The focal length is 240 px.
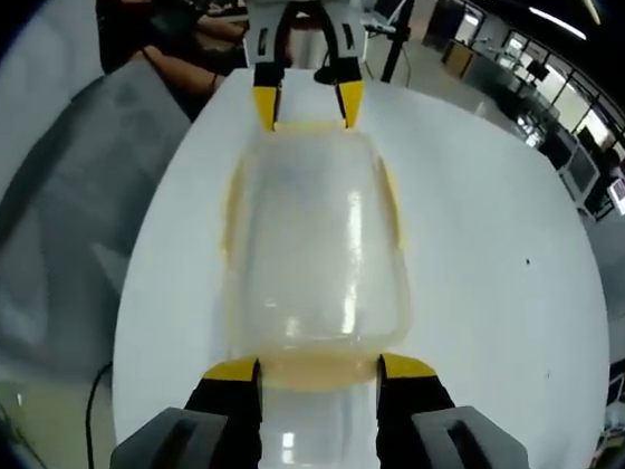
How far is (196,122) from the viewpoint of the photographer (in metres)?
0.345

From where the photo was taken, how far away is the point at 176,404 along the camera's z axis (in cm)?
15.2

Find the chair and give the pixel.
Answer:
(57, 226)

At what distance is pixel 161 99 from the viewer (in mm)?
275

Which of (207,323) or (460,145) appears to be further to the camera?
(460,145)

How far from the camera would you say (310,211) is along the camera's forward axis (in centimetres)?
21.0

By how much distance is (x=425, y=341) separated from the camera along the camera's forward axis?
0.211m

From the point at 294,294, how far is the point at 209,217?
0.149m

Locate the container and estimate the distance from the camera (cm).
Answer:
(314,249), 19.2 cm

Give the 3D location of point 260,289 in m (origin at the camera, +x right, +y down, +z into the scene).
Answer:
(-0.039, 0.042, 0.173)

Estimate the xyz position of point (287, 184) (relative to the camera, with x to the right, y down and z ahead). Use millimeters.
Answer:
(-24, -47, 221)

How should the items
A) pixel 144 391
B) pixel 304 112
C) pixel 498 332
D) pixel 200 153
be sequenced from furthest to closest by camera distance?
pixel 304 112, pixel 200 153, pixel 498 332, pixel 144 391

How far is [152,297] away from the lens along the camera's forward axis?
200 mm

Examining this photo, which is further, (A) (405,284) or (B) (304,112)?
(B) (304,112)

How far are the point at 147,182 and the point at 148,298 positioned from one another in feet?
0.591

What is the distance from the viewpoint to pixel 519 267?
0.903 feet

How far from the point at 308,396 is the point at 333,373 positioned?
99 mm

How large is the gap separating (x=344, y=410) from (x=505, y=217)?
0.407 meters

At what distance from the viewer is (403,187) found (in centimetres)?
31.4
